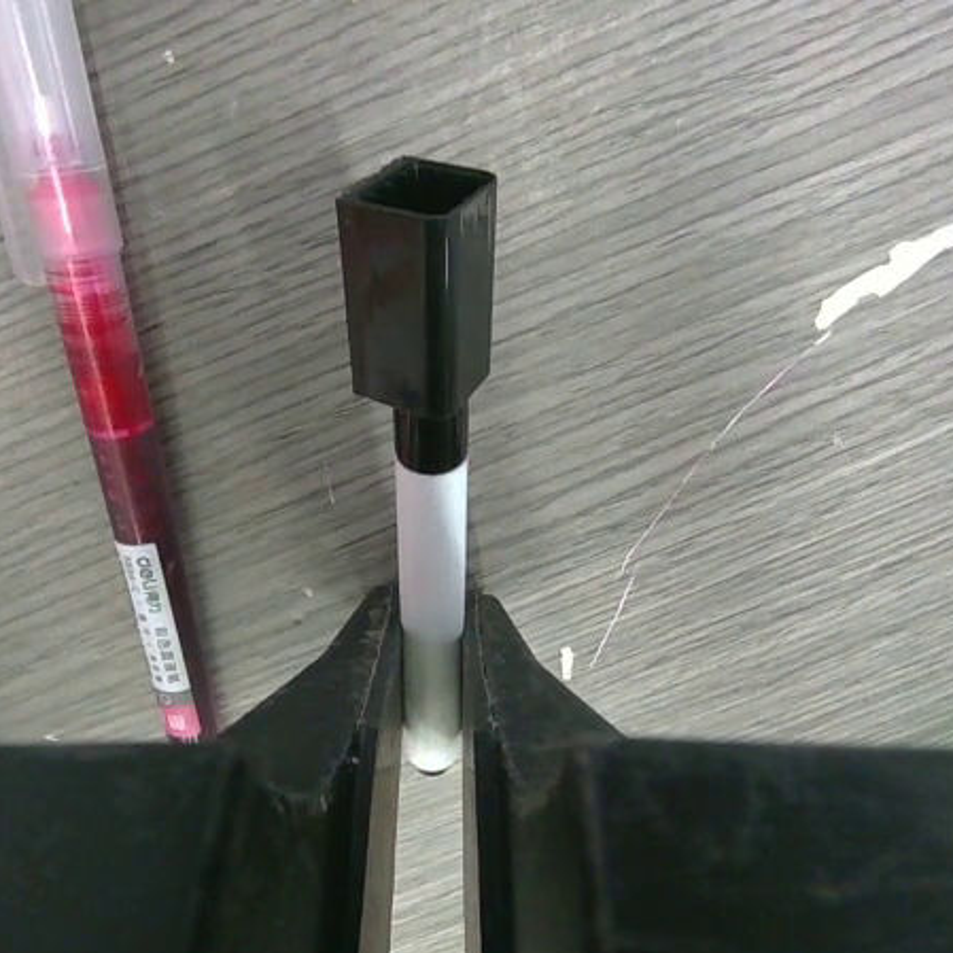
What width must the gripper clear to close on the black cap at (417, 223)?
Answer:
I'd say 1.5cm.
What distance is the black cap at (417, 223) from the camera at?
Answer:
Approximately 7.5cm.
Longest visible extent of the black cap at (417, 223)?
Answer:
It's 2.6cm long.
